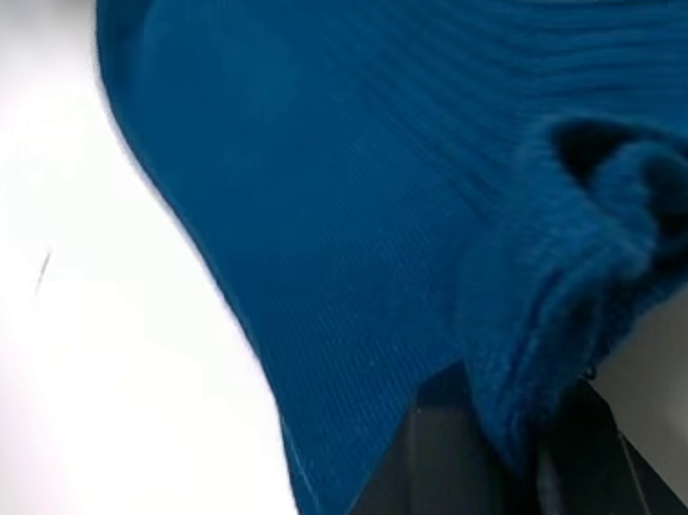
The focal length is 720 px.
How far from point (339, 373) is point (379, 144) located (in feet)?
0.16

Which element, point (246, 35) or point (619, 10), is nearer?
point (619, 10)

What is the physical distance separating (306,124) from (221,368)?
56 millimetres

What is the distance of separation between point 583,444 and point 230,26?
0.16 meters

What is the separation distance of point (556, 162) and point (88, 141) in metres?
0.17

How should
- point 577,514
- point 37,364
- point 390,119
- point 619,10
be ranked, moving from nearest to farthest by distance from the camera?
point 577,514 < point 619,10 < point 390,119 < point 37,364

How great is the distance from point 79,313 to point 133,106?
0.06 m

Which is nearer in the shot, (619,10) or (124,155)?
(619,10)

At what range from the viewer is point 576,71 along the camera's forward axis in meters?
0.11

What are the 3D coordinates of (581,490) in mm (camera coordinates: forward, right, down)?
(62, 22, 22)

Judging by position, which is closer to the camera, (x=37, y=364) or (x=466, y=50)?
(x=466, y=50)

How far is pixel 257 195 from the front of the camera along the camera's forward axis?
159mm

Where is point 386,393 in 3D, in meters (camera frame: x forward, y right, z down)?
(0.112, 0.007, 0.022)

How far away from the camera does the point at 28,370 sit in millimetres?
183

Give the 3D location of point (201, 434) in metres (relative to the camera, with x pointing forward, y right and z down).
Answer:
(0.139, -0.027, 0.034)

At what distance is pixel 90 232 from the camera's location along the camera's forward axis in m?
0.20

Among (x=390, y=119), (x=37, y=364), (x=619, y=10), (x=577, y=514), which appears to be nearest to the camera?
(x=577, y=514)

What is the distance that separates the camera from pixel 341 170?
0.476ft

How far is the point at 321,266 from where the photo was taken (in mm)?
135

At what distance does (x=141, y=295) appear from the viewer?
0.561 feet

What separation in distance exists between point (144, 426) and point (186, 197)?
5.5 cm

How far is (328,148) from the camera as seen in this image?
0.15 metres

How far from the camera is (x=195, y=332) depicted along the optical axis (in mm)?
153
